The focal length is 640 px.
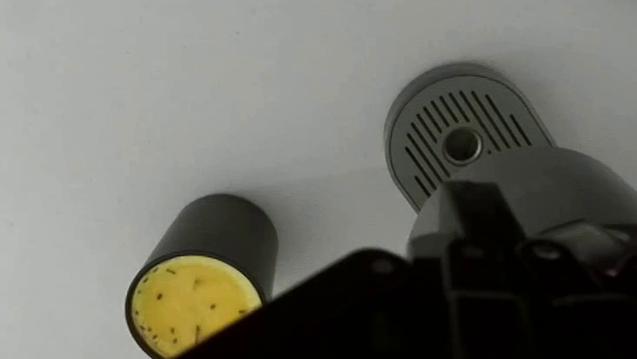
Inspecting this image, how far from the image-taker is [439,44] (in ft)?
1.500

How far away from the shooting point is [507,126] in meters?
0.458

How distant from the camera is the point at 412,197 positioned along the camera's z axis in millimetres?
482

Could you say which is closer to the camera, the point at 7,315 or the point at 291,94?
the point at 291,94

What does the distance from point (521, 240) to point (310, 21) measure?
0.347 meters

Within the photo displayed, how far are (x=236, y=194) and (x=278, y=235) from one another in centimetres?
4.8

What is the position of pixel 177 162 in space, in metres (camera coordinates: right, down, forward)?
(-0.108, -0.013, 0.498)

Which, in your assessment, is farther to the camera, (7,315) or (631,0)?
(7,315)

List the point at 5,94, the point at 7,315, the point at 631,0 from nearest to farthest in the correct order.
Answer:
the point at 631,0 → the point at 5,94 → the point at 7,315

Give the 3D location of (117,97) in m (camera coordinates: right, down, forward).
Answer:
(-0.147, -0.061, 0.480)

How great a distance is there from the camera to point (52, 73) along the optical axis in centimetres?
47.5

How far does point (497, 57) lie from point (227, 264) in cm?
24.2

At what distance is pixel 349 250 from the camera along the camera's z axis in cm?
52.2

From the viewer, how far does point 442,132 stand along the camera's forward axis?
46.0cm

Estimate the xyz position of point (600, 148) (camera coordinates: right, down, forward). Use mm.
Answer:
(219, -24, 483)

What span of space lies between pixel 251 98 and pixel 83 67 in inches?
4.83

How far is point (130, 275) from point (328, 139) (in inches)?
7.83

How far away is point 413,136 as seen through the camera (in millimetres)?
463

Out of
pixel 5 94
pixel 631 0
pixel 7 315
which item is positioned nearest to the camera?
pixel 631 0

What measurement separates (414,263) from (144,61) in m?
0.384

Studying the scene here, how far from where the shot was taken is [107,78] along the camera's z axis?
0.475 m

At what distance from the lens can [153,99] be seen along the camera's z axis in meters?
0.480
